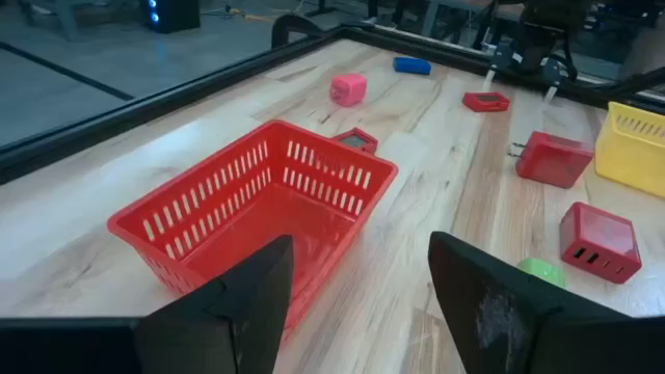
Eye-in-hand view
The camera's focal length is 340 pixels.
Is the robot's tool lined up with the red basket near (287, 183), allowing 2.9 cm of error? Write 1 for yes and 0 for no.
0
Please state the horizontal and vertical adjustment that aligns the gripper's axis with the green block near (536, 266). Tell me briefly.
It needs 12.8 cm to the right and 7.2 cm down.
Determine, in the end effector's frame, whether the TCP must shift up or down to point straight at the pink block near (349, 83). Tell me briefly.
Move up.
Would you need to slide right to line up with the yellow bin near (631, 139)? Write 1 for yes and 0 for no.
1
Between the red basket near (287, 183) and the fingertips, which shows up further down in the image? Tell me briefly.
The fingertips are further down in the image.
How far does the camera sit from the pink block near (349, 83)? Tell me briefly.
43.4 cm or so.
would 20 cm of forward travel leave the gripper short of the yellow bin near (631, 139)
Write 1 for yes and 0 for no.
1
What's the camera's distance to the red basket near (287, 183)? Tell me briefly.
I'd say 29.5 cm.
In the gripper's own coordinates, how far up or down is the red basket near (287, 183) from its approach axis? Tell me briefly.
Go 3.9 cm down.
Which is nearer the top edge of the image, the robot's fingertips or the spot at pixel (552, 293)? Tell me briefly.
The robot's fingertips are nearer the top of the image than the spot at pixel (552, 293).
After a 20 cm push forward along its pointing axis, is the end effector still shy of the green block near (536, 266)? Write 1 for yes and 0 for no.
0
